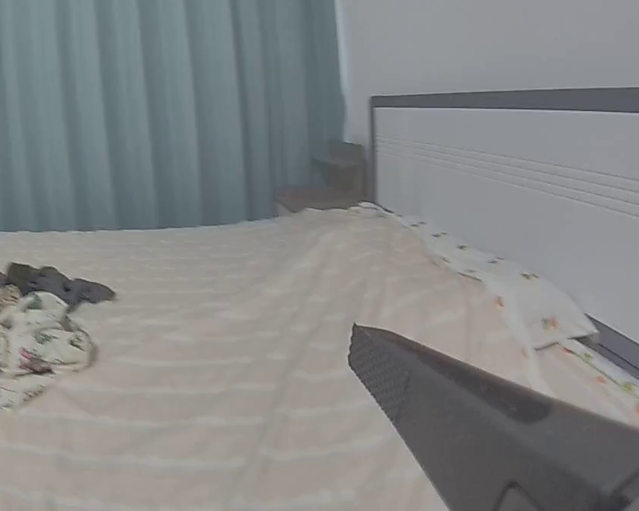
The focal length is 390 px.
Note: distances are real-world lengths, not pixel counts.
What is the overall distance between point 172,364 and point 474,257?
691 millimetres

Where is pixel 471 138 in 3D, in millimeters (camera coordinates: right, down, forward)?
(427, -291, 1087)

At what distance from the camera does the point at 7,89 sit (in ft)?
3.99

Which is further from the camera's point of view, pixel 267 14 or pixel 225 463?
pixel 267 14

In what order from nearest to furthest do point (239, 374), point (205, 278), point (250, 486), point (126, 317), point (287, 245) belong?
point (250, 486) → point (239, 374) → point (126, 317) → point (205, 278) → point (287, 245)

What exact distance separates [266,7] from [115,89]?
797mm

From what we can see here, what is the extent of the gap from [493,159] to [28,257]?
4.596 ft

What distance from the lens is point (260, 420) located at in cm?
59.9

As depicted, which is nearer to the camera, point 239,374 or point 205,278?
point 239,374

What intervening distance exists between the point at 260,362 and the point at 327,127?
143.2cm

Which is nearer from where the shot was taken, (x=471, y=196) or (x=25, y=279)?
(x=25, y=279)

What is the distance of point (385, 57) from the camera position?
56.15 inches

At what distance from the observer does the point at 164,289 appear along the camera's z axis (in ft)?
3.19

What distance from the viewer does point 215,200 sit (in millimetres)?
1761

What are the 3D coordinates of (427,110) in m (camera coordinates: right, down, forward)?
(0.361, -0.429, 1.241)

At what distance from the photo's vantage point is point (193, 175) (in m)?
1.67

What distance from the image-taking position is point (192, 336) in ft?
2.60

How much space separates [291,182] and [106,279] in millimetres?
1138

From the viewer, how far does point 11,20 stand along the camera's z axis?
1109 millimetres

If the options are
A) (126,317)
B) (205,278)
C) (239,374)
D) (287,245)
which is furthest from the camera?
(287,245)

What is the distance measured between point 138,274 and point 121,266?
0.09 metres

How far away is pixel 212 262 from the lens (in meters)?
1.16

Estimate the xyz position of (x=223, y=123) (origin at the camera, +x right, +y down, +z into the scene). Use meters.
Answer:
(-0.404, -0.574, 1.650)
